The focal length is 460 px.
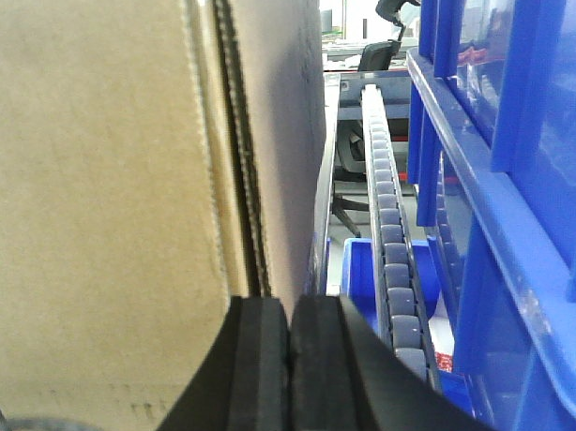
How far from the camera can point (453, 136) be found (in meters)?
0.295

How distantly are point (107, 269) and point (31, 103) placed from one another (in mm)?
56

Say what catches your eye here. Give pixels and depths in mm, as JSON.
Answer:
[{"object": "box", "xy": [107, 179], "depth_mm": 150}]

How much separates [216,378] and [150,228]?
0.081 m

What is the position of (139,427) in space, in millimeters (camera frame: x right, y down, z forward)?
(-65, 93, 206)

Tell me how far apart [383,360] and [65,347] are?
0.145 m

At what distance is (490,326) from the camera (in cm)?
28.1

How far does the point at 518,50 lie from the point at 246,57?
142 mm

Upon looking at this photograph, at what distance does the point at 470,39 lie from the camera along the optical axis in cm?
33.6

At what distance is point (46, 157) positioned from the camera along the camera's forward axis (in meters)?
0.138

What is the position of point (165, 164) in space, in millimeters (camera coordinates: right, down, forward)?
(-36, -15, 135)

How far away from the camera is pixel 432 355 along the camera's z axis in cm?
38.3

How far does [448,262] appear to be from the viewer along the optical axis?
39.1 cm

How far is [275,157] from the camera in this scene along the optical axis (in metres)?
0.185

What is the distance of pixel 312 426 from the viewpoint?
0.232 feet

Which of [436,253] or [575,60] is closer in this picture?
[575,60]

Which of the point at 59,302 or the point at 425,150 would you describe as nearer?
the point at 59,302
